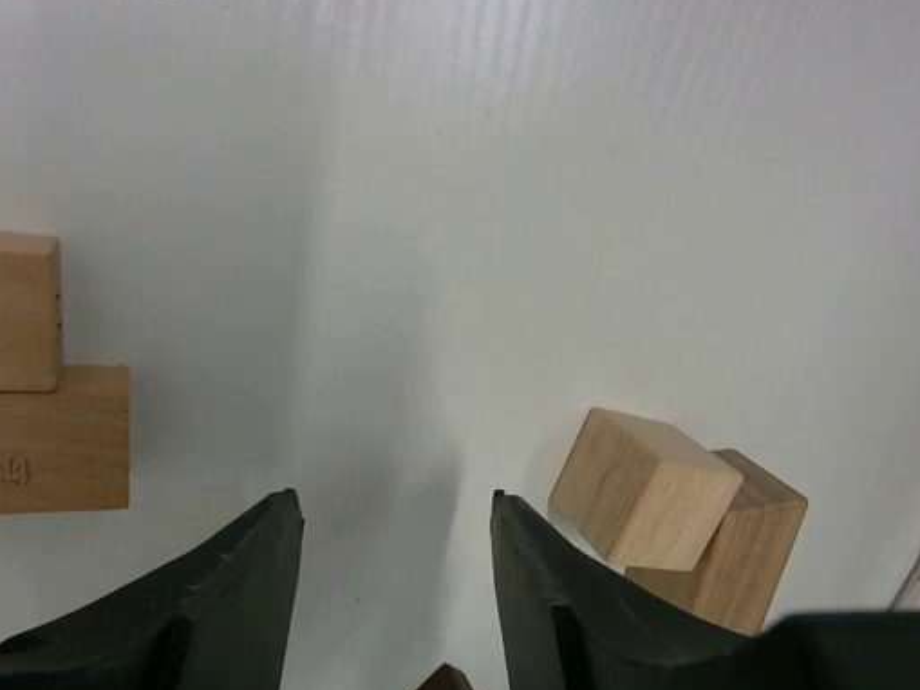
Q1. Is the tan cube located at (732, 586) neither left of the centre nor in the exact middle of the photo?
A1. yes

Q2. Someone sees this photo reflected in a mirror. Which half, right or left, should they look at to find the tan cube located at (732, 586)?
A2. left

